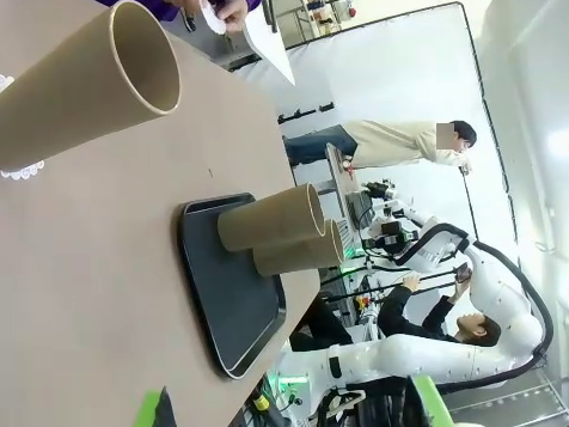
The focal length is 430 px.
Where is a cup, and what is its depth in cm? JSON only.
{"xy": [108, 80], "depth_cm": 22.6}
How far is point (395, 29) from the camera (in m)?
3.177
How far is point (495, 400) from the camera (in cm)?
364.9
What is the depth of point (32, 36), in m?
0.338
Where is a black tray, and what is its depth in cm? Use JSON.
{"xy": [242, 304], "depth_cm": 70.1}
